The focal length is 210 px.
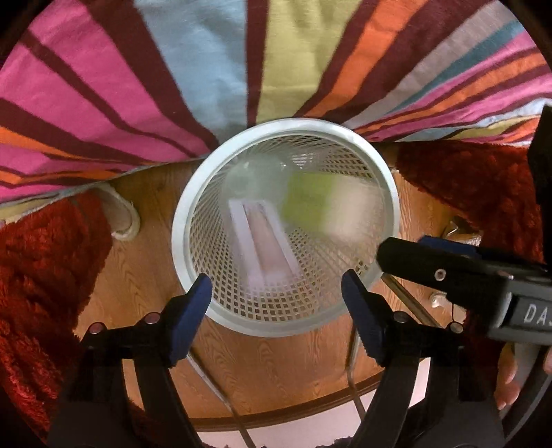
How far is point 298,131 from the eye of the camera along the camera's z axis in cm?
17.2

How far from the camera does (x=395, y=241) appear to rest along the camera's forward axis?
94 mm

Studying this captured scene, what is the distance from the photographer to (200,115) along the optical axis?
0.350 ft

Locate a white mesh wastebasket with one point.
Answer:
(193, 193)

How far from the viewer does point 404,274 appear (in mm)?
86

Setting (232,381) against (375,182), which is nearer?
(375,182)

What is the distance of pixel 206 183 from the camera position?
17.3 centimetres

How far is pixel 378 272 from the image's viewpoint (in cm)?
25.0

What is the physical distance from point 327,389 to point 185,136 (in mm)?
949

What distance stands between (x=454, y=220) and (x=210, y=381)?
38.68 inches

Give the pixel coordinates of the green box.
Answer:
(320, 203)

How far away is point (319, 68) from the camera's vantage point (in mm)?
77

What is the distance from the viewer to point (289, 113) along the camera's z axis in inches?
5.69

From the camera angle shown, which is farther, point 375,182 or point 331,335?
point 331,335

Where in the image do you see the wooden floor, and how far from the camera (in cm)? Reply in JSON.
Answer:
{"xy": [276, 372], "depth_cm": 56.4}

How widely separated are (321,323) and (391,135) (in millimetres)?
280

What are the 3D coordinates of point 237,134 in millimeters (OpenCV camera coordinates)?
(-32, -74, 162)

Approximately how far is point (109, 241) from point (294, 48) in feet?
0.996

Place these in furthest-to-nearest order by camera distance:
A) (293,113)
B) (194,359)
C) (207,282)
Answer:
(194,359) > (293,113) > (207,282)

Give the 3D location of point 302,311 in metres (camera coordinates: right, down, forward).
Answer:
(0.036, 0.118, 0.268)

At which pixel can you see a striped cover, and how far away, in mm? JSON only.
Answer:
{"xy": [207, 68], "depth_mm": 65}
